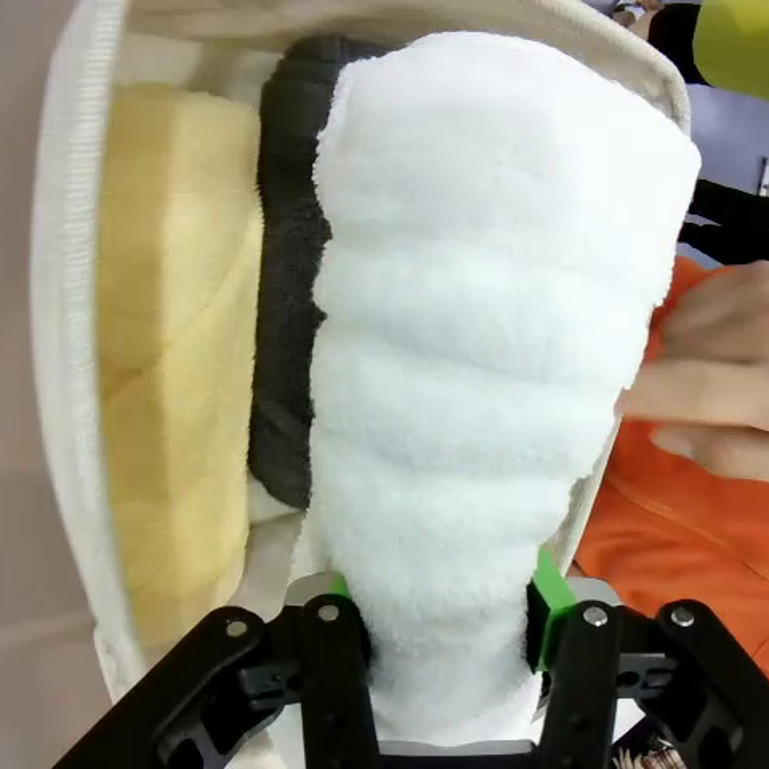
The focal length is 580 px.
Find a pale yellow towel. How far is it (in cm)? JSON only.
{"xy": [181, 209], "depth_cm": 16.0}
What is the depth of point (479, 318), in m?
0.09
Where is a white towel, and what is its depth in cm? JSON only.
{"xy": [494, 279], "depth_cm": 9.2}
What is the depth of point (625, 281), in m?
0.10
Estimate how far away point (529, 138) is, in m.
0.09
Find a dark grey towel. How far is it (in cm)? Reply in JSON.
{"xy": [298, 92], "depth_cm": 19.0}
